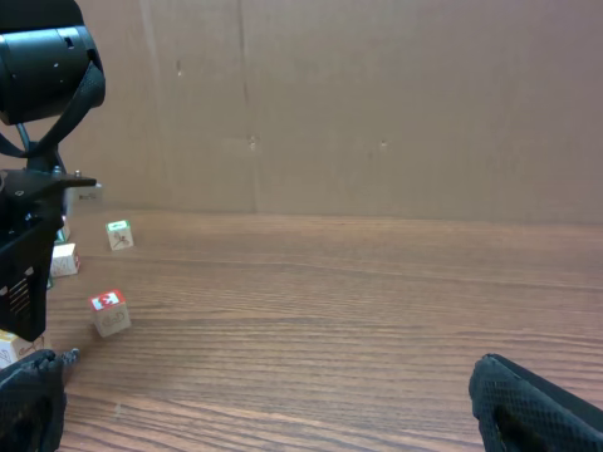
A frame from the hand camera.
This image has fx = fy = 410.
> Left/right offset of the red-marked cube at <109, 309> with respect to the end effector in mm?
left: 164 millimetres
> In the approach direction, what's the distance between the fingertips and the red-marked cube at <109, 309> in mm?
251 millimetres
